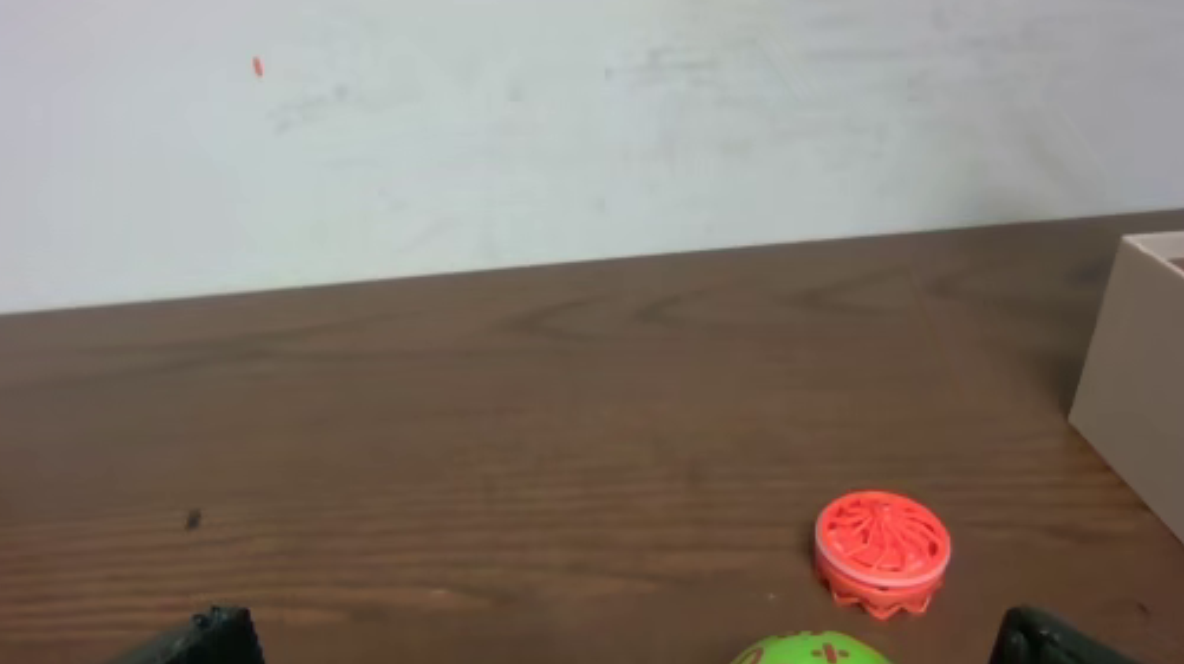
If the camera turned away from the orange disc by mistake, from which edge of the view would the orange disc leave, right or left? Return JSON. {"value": "right"}
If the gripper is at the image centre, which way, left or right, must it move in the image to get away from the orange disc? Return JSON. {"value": "left"}
